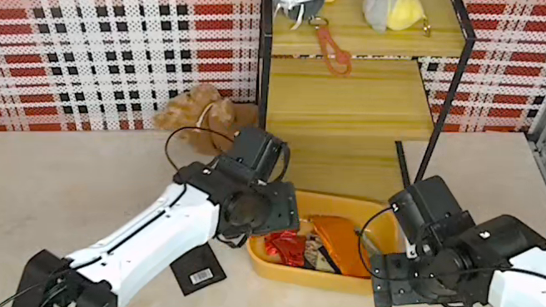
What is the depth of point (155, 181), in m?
1.174
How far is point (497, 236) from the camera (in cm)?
58.6
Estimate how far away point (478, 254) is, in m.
0.570
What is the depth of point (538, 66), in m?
1.159
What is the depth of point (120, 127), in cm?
129.9
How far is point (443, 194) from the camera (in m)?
0.659
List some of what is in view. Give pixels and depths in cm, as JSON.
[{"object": "red orange small tool", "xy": [338, 61], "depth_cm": 86.2}, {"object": "yellow white plush toy", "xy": [386, 8], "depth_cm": 86.6}]
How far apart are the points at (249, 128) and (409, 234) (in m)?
0.226
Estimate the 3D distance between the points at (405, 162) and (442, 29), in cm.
33.9
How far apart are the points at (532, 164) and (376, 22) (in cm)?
53.7
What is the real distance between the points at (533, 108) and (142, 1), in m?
0.804
